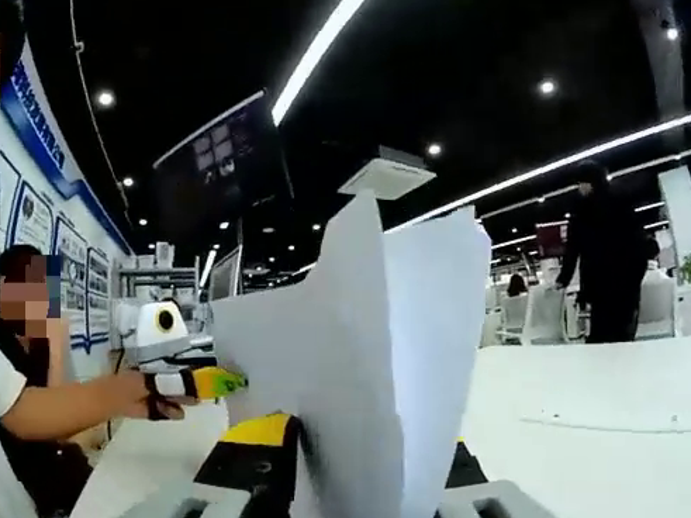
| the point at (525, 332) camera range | 174.4 cm. |
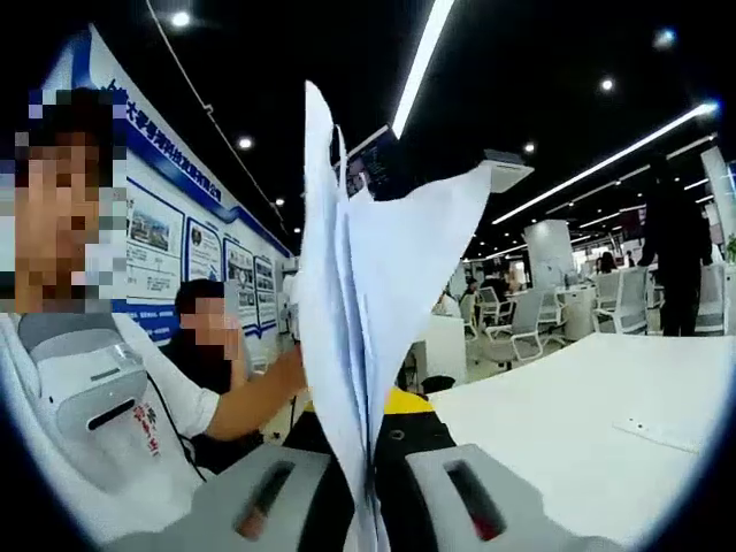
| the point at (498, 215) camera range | 470.4 cm. |
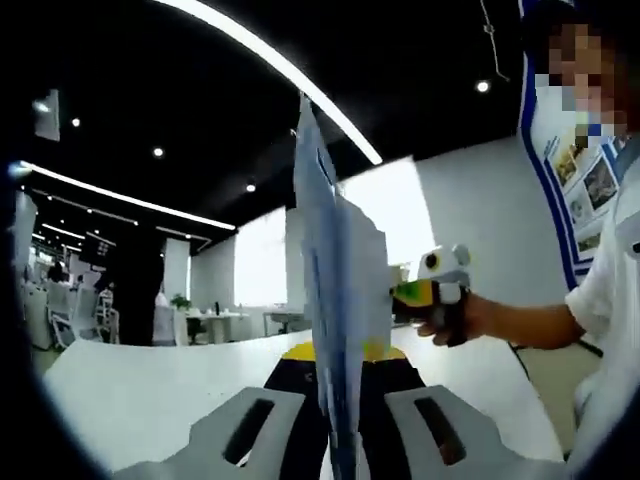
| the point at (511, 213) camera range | 182.7 cm. |
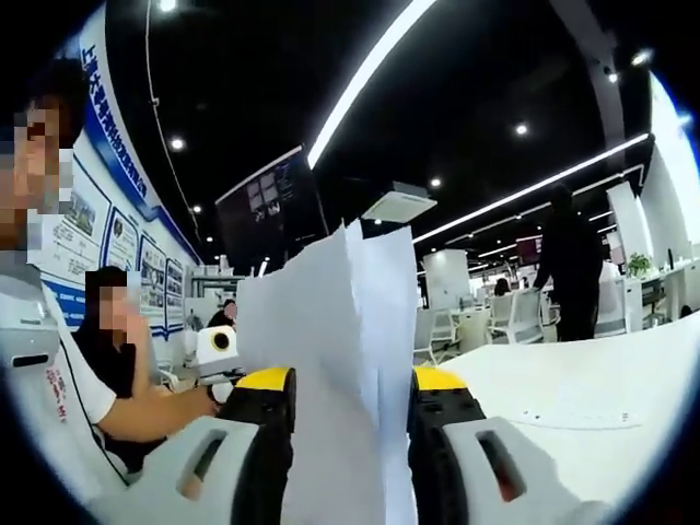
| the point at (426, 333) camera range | 219.9 cm. |
